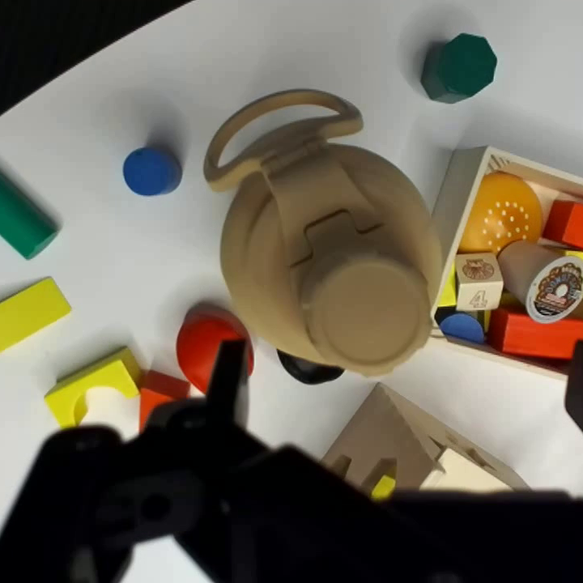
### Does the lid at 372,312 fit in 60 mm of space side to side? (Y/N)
Y

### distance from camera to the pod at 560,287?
399 mm

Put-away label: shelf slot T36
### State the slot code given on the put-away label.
Slot T36

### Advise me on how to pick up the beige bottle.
Grip it by the carry loop on its lid and keep it upright as you lift.

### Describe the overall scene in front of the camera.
A white surface with a curved edge holds scattered colourful blocks, a beige bottle with a carry loop seen from above, and wooden boxes. One box on the right is filled with small items, including blocks and a coffee pod. Dark, blurry gripper parts cover much of the bottom of the view.

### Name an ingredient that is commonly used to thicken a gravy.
Cornflour (cornstarch)

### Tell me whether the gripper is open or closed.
The gripper looks open, with its dark fingers spread apart.

